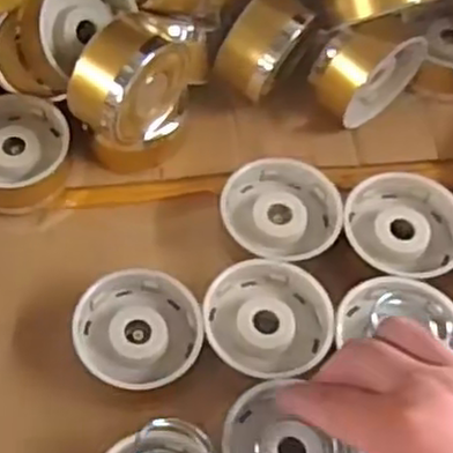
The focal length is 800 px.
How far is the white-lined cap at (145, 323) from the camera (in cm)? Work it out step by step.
Endpoints: (71, 329), (203, 329)
Physical size ≈ 7.1 cm
Size in the image = 203 − 71 = 132 px
Distance = focal length × physical size / size in the image = 800 × 7.1 / 132 = 43.0 cm
